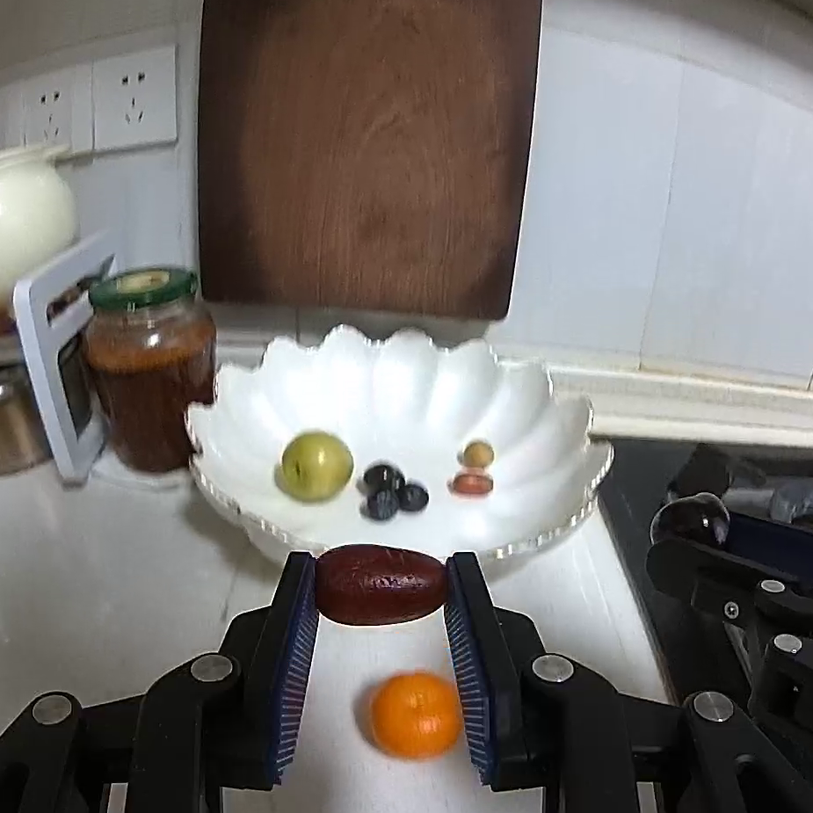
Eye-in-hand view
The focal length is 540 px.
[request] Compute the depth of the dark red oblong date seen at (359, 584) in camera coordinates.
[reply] 11.3 cm.
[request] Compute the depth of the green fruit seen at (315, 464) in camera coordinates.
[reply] 35.2 cm.
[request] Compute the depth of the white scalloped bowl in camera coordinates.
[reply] 47.7 cm.
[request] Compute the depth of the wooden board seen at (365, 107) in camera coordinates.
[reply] 36.6 cm.
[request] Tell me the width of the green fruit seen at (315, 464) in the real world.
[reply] 5.1 cm.
